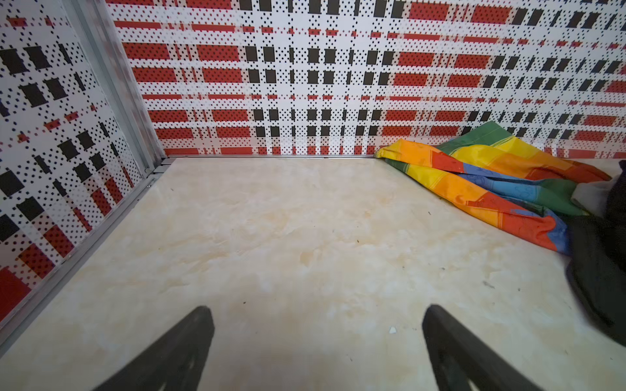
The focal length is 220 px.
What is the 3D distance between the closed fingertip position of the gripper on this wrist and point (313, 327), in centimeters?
12.5

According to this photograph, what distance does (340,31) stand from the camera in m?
0.384

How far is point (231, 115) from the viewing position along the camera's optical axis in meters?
0.447

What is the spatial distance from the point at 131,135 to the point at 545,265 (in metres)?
0.670

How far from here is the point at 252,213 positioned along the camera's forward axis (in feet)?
1.041

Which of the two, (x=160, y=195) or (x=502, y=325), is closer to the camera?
(x=502, y=325)

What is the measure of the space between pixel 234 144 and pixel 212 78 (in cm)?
12.6

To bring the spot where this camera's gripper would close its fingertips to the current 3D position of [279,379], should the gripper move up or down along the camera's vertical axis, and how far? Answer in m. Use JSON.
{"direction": "down", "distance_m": 0.085}

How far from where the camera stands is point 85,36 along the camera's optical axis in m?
0.326

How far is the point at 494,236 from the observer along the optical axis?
29.9cm

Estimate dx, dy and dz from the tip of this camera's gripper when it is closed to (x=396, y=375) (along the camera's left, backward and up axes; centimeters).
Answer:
(-6.4, -8.1, -8.6)

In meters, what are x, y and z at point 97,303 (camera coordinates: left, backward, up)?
(0.213, -0.212, -0.100)

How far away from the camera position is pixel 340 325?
0.203 metres

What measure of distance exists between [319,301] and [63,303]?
24.7 cm

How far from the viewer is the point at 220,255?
25.9 centimetres

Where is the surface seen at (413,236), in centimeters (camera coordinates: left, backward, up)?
(-12.9, -29.3, -5.4)

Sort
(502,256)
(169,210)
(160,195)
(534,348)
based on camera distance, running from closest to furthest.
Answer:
(534,348) → (502,256) → (169,210) → (160,195)

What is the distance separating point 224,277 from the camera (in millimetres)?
237

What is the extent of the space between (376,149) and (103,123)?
0.524 metres

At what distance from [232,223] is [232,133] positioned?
9.42 inches

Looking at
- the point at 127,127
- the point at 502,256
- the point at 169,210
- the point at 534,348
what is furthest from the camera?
the point at 127,127

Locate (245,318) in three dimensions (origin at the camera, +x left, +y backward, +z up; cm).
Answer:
(6.8, -20.5, -11.0)

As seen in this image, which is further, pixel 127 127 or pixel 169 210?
pixel 127 127

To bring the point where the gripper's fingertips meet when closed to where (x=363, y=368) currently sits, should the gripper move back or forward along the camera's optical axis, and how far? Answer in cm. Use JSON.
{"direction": "forward", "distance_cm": 8.4}

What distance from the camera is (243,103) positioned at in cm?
43.6

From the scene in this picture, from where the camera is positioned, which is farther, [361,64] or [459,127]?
[459,127]

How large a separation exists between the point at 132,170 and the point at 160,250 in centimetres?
26.8
